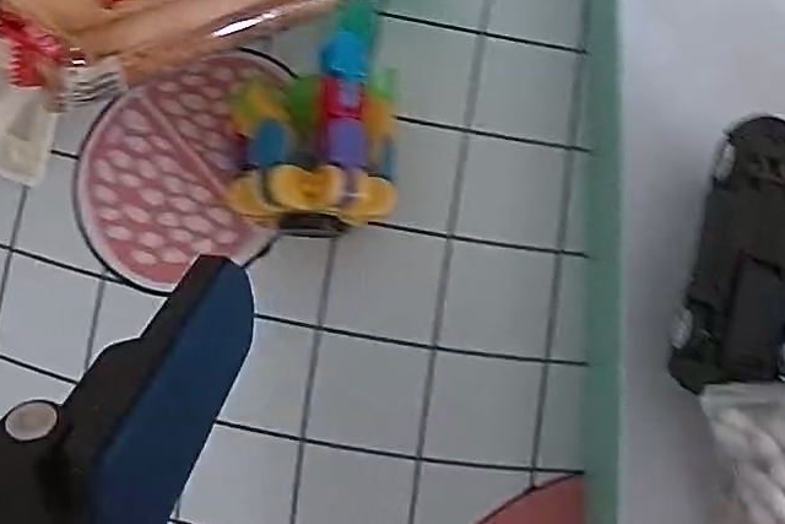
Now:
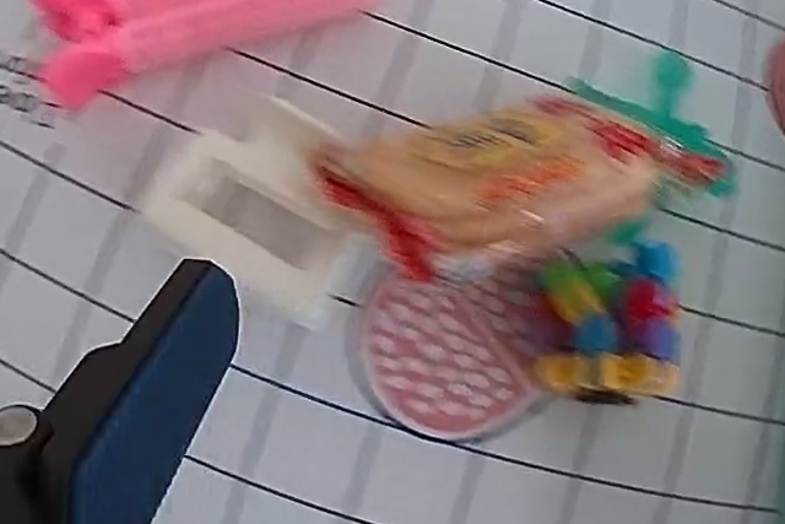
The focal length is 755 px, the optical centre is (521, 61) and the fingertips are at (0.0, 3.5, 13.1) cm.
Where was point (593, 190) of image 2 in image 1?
out of view
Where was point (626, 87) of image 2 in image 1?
out of view
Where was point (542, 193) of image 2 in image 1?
out of view
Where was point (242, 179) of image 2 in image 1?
out of view
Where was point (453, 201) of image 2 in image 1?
[77, 9]
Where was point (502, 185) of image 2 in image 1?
out of view
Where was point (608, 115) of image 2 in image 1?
out of view
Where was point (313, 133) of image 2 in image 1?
out of view
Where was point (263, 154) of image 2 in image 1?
out of view
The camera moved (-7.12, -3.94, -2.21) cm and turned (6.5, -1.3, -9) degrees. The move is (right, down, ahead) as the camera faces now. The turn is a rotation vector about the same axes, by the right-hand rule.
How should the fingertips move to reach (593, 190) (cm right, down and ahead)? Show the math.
Match in image 1: out of view, so can't triangulate
Depth by eye ~ 17.7 cm
Right of the camera = (x - centre x) * depth / focal length = (593 - 521) * 17.7 / 755 = 1.7 cm
Down from the camera = (y - centre y) * depth / focal length = (190 - 61) * 17.7 / 755 = 3.0 cm
Offset = (right, down, depth) - fingertips = (1.7, 3.0, 17.7) - (0.0, 3.5, 13.1) = (1.7, -0.5, 4.6) cm
Between the fingers? no
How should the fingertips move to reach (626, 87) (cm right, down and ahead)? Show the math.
Match in image 1: out of view, so can't triangulate
Depth by eye ~ 24.4 cm
Right of the camera = (x - centre x) * depth / focal length = (626 - 521) * 24.4 / 755 = 3.4 cm
Down from the camera = (y - centre y) * depth / focal length = (87 - 61) * 24.4 / 755 = 0.8 cm
Offset = (right, down, depth) - fingertips = (3.4, 0.8, 24.4) - (0.0, 3.5, 13.1) = (3.4, -2.7, 11.3) cm
Between the fingers? no
